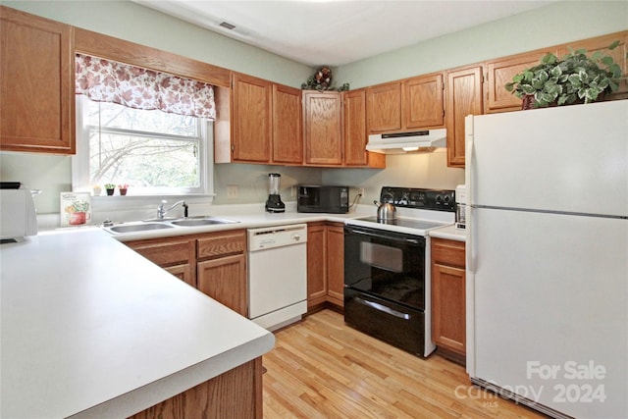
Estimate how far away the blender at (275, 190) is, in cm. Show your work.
Edge pixels: (275, 172), (275, 212)
Physical span ≈ 38.8 cm
Span in pixels = 212 - 172 = 40 px
Focal length ≈ 330 px
Distance = focal length * physical span / span in pixels = 330 * 38.8 / 40 = 320.1 cm
